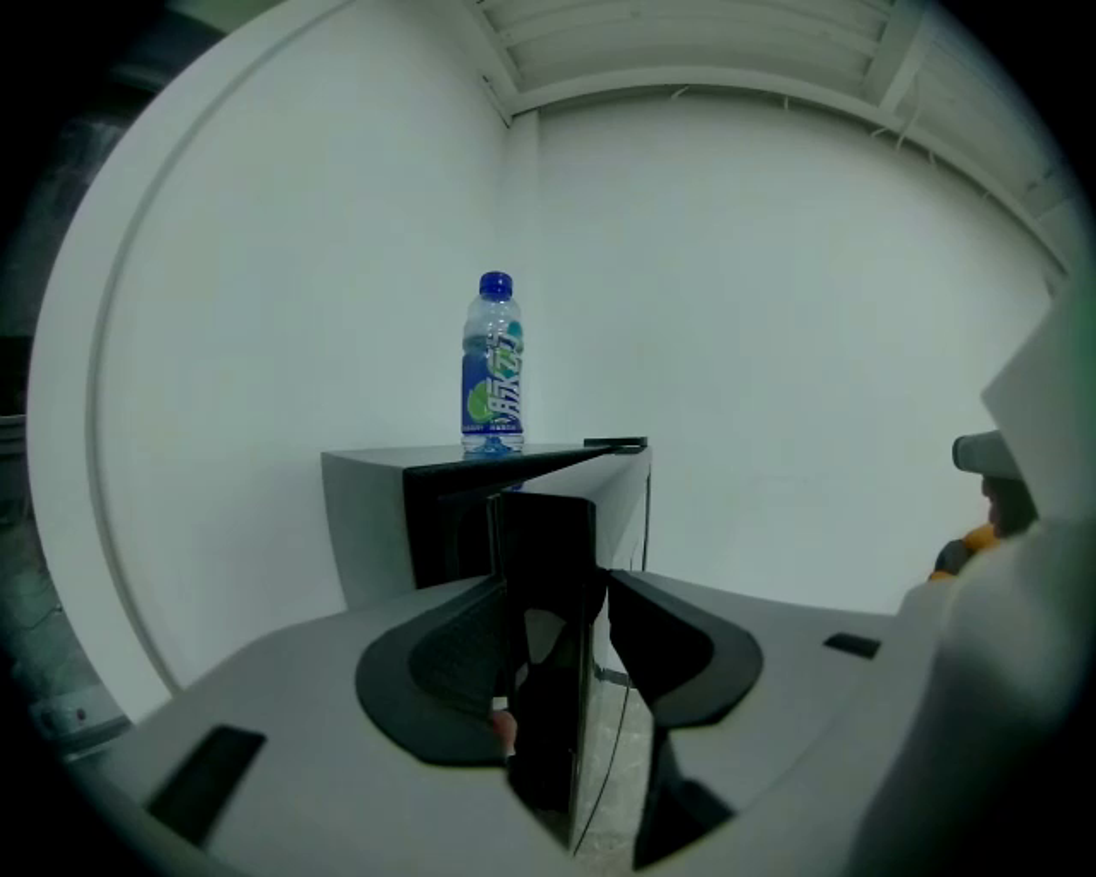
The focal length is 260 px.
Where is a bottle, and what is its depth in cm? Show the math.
Pixel: (492, 343)
Opposite edges: (463, 363), (521, 363)
Size in pixels = 521 - 463 = 58 px
Physical size ~ 6.3 cm
Distance from the camera = focal length * physical size / size in pixels = 260 * 6.3 / 58 = 28.2 cm
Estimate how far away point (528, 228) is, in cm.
82.9
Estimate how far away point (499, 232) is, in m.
0.845
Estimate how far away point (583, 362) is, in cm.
82.8
